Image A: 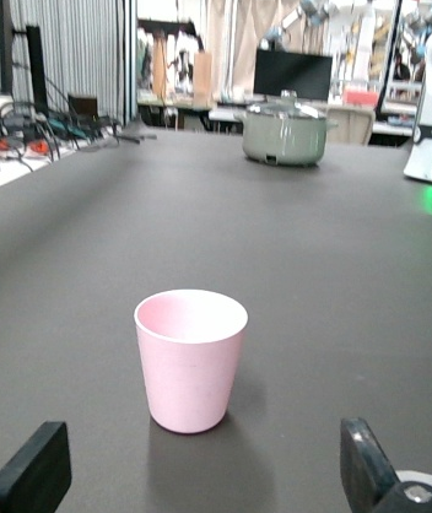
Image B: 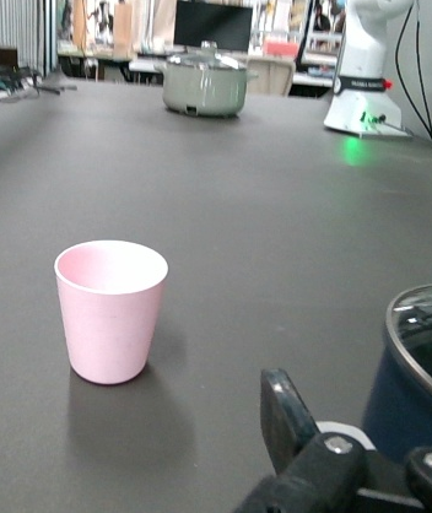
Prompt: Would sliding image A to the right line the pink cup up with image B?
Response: no

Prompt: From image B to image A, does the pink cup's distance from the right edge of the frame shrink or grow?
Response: shrink

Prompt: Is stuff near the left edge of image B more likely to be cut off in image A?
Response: no

